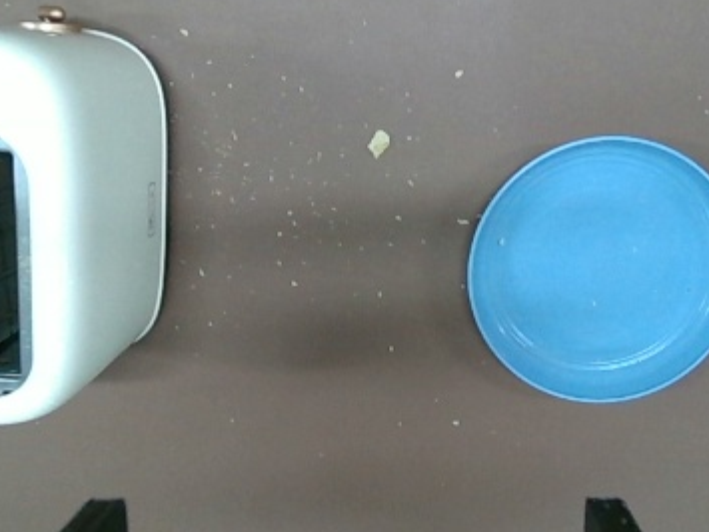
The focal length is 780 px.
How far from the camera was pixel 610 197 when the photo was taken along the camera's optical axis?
546 millimetres

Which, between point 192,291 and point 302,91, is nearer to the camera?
point 302,91

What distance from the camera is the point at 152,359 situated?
0.62 m

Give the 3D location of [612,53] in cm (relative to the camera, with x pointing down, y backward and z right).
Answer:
(-15.0, -52.5, 18.1)

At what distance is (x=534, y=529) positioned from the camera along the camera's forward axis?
0.63m

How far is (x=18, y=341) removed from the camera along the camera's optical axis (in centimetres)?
48.3

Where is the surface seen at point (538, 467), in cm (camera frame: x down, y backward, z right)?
(15.9, -61.4, 14.7)

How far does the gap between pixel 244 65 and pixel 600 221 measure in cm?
28.0

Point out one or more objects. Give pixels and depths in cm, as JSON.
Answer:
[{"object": "toaster", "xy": [82, 195], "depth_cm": 43.5}]

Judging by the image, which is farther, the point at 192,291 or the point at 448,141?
the point at 192,291

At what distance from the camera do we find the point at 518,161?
0.55 m

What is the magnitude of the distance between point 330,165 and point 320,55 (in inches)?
3.10

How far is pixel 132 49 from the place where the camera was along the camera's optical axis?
54.0cm

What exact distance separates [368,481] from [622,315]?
0.24 m

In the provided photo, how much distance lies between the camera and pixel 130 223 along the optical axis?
508mm

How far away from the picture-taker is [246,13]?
1.773 ft

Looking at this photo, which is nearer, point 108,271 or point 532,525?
point 108,271

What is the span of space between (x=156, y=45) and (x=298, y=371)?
263 millimetres
